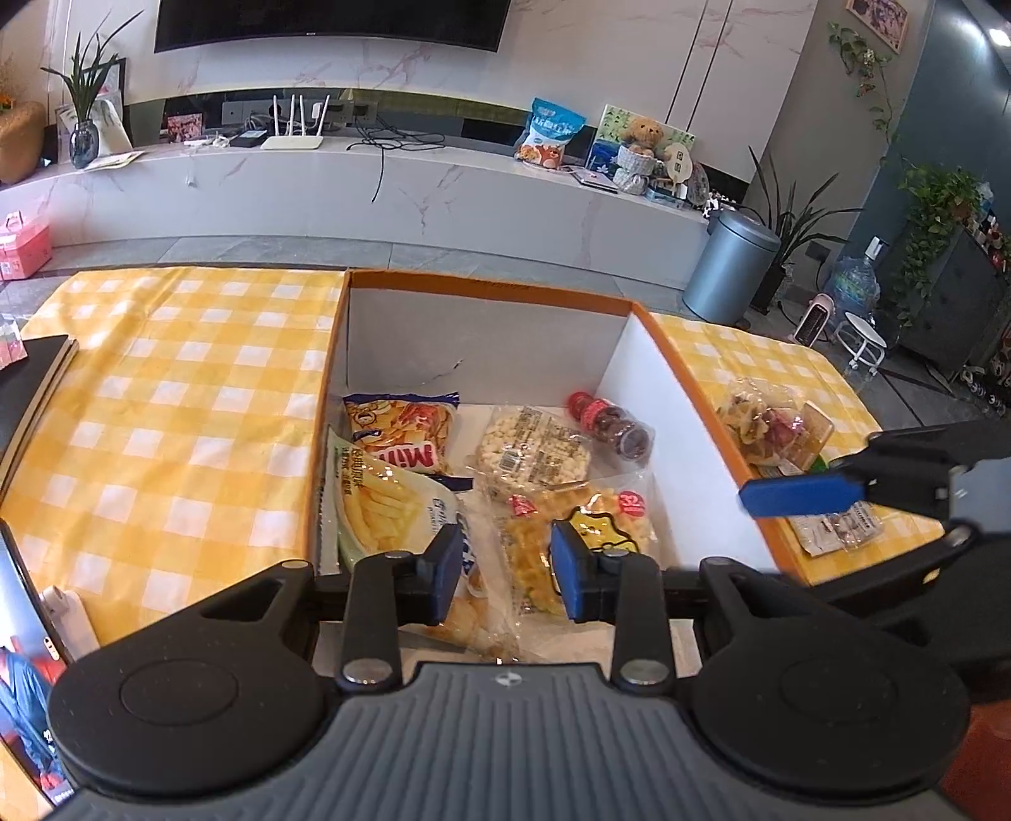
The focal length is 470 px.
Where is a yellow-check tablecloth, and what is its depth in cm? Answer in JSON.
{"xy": [177, 392], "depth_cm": 31.1}
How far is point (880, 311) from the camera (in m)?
1.72
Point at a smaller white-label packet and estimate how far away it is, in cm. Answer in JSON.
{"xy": [841, 531], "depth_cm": 35.3}
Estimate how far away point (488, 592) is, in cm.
24.6
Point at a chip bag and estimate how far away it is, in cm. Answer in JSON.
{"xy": [405, 430], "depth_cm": 28.4}
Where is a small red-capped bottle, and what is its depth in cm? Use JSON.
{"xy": [610, 420], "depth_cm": 32.4}
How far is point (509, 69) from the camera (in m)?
1.25
